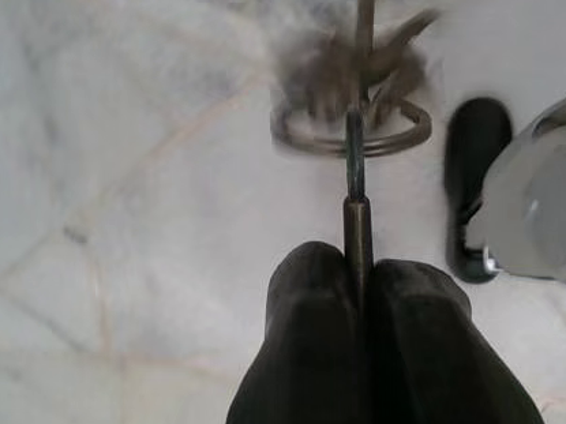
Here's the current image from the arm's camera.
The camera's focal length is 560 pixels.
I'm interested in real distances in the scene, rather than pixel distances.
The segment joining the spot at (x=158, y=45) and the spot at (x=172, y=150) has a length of 117 millimeters.
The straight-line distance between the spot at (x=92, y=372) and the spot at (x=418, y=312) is 728 millimeters.
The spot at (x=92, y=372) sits 720 millimeters from the camera.
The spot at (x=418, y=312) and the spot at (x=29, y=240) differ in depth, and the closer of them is the spot at (x=418, y=312).
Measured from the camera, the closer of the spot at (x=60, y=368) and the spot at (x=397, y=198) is the spot at (x=397, y=198).
